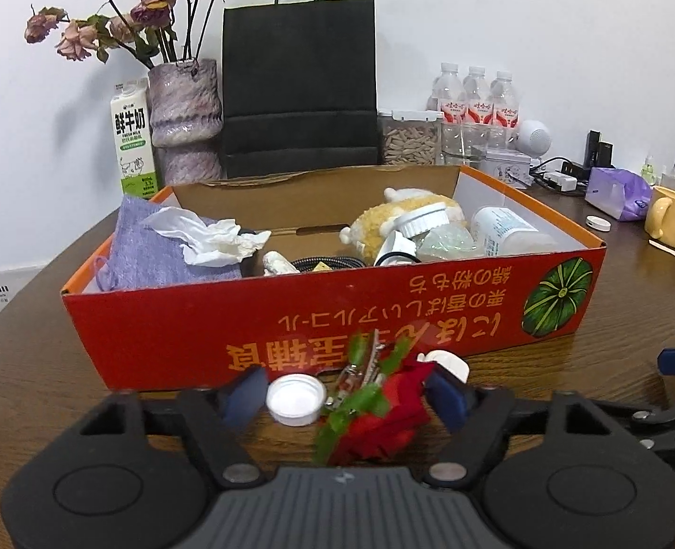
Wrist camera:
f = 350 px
Hey, which is nearer the camera, the spot at (x=215, y=257) or the spot at (x=305, y=84)?

the spot at (x=215, y=257)

What's the distance from my viewpoint to the spot at (x=390, y=404)?

about 12.9 cm

closer one? the spot at (x=205, y=190) / the spot at (x=570, y=137)

the spot at (x=205, y=190)

What distance is the spot at (x=197, y=83) from the camera at?

about 49.6 cm

What's the depth of the spot at (x=486, y=443) in this frame?

about 6.7 cm

What's the straight distance from the spot at (x=197, y=83) over to the spot at (x=205, y=190)?

about 28.7 cm

